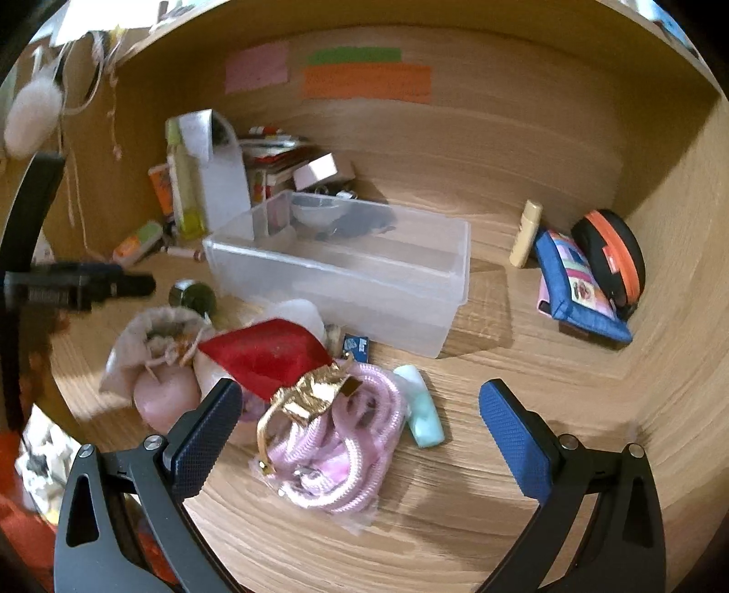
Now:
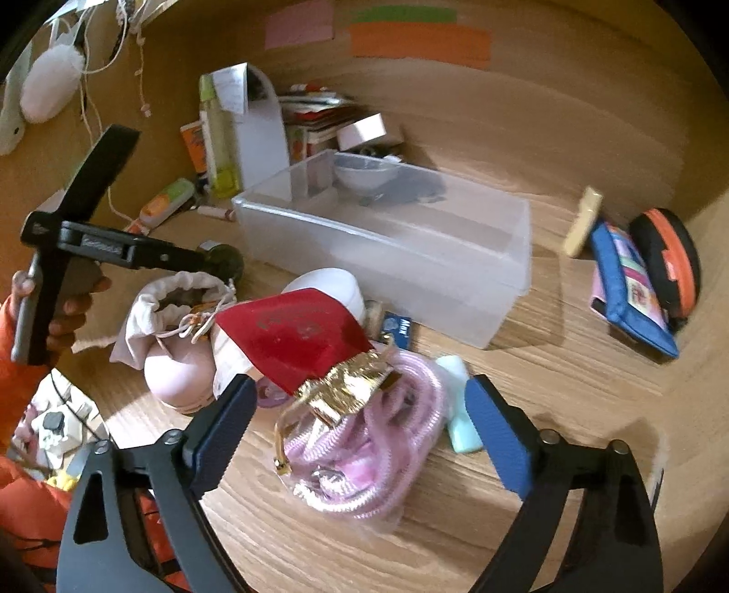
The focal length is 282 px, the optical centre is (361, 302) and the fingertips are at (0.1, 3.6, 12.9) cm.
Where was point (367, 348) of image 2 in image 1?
[330, 362]
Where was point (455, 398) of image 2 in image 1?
[414, 400]
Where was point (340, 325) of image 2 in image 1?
[305, 343]
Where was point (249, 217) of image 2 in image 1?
[217, 257]
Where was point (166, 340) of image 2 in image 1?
[154, 368]
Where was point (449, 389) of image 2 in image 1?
[406, 393]
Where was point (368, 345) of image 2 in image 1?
[331, 361]
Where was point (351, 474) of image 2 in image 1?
[328, 470]
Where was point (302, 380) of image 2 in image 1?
[276, 388]
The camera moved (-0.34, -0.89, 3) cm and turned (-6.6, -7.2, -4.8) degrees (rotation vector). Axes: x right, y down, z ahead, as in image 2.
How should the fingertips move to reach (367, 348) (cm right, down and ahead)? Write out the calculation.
Match in image 1: (330, 362)
Lens distortion: small
Corrected for the turn = (330, 362) rotated by (6.6, 7.2, 4.8) degrees = (362, 327)
Parallax in y = 327 − 348 = -21 px
Pixels from centre = 327 − 302 = 25 px
Depth = (focal length × move down − pixels from centre × move ahead) ÷ parallax = (282 × (-0.89) − 25 × 3) ÷ (-21) = (-250.98 − 75) ÷ (-21) = -325.98 ÷ (-21) = 15.5 cm
Right of the camera = (x − centre x) × depth ÷ focal length = (367 − 361) × 15.5 ÷ 282 = 0.3 cm
Down from the camera = (y − centre y) × depth ÷ focal length = (348 − 302) × 15.5 ÷ 282 = 2.5 cm
From the fingertips = (right, down, depth) − fingertips = (0.3, 2.5, 15.5) − (0.1, 3.6, 12.9) = (0.2, -1.1, 2.6) cm
Would closing now pinch that exact spot? no
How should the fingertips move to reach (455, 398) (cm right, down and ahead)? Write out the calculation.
Match in image 1: (414, 400)
Lens distortion: too large to triangulate
Estimated depth ≈ 17.2 cm
Right of the camera ≈ 6.3 cm
Down from the camera ≈ 6.4 cm
From the fingertips = (right, down, depth) − fingertips = (6.3, 6.4, 17.2) − (0.1, 3.6, 12.9) = (6.2, 2.8, 4.3) cm
Would closing now pinch that exact spot? no
